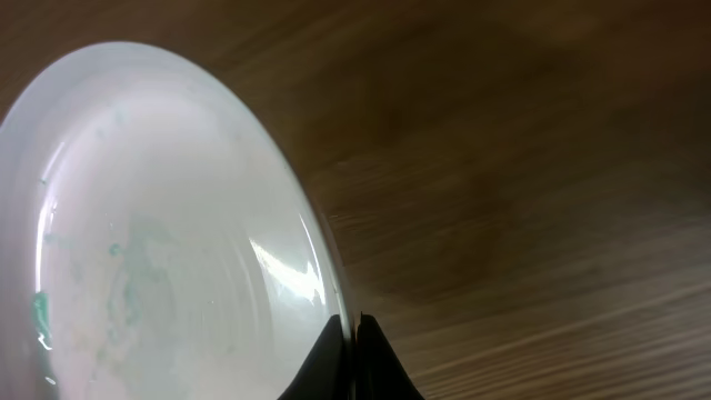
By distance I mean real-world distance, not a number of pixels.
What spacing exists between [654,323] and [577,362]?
0.053 metres

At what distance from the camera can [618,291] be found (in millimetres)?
231

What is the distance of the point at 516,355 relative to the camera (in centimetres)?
25.0

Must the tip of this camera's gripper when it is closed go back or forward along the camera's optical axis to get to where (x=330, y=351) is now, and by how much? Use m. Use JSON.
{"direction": "back", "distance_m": 0.024}

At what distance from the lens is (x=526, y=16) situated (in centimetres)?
22.5

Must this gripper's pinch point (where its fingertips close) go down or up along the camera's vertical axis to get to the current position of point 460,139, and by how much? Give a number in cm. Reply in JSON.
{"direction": "up", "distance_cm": 7.4}

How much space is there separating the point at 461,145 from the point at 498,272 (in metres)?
0.091

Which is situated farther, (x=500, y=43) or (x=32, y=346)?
(x=500, y=43)

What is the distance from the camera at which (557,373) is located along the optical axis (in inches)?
9.67

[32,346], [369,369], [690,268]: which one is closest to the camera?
[369,369]

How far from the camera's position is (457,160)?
243mm

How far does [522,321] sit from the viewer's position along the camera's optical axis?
24.6 centimetres

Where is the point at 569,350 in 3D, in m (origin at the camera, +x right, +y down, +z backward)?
(0.147, 0.103, -0.242)

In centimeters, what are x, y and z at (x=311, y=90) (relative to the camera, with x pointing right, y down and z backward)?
(-2.9, -7.7, -25.8)

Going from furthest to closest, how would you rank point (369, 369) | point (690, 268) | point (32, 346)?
point (690, 268)
point (32, 346)
point (369, 369)

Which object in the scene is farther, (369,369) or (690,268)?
(690,268)

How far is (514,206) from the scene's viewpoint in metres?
0.238

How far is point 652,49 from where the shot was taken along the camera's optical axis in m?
0.213

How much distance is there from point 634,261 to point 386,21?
22.4cm

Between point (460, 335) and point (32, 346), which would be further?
point (460, 335)

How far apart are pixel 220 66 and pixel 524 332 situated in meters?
0.292

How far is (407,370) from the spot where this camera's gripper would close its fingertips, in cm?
20.0

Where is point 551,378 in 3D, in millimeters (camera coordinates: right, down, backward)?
(138, 124, -247)

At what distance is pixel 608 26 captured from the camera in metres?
0.216

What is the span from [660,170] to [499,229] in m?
0.100

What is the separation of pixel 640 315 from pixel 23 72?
509 mm

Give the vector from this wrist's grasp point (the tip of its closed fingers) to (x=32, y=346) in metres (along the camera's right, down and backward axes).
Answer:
(-0.133, 0.027, -0.054)
